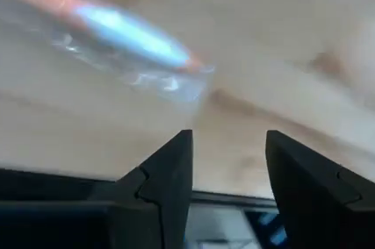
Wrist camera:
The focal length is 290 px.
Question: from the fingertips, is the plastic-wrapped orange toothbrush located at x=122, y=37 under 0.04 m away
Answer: no

